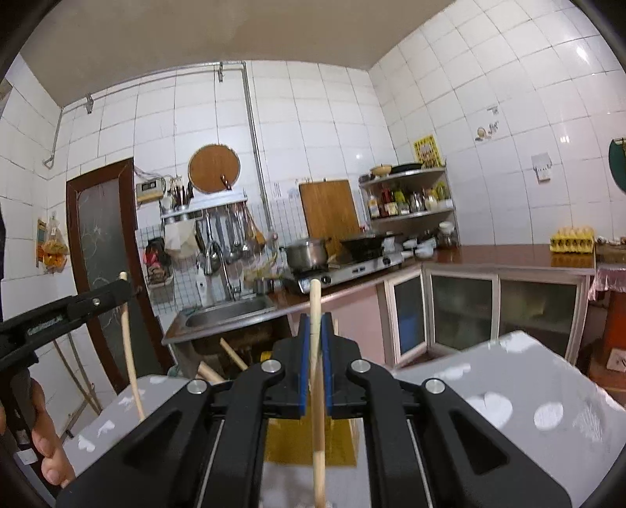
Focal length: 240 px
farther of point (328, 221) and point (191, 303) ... point (328, 221)
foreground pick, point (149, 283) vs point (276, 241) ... point (149, 283)
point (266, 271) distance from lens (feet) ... 5.3
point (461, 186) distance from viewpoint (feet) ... 5.2
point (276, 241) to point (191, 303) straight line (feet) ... 2.4
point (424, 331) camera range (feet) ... 4.9
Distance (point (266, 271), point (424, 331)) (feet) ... 3.8
